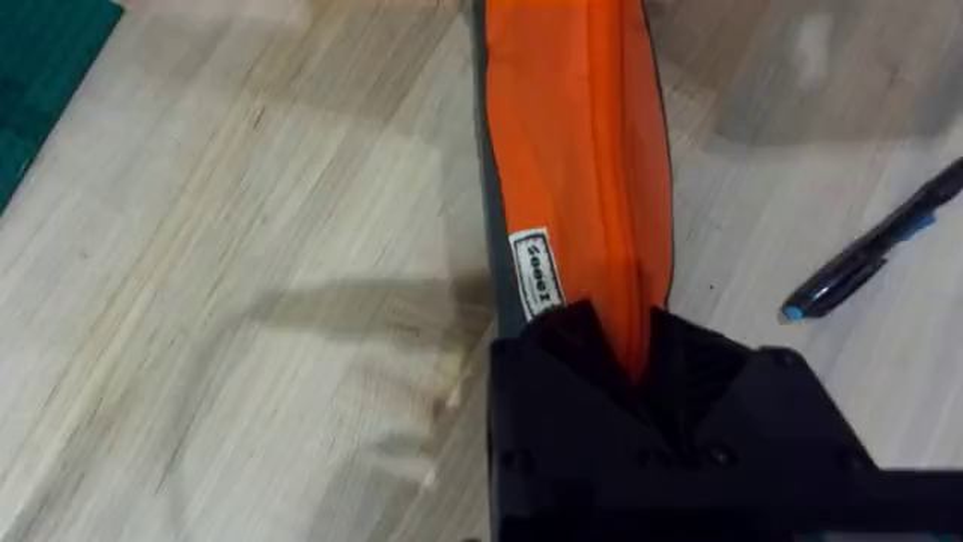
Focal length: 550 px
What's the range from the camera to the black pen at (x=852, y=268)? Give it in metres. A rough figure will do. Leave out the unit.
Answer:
0.27
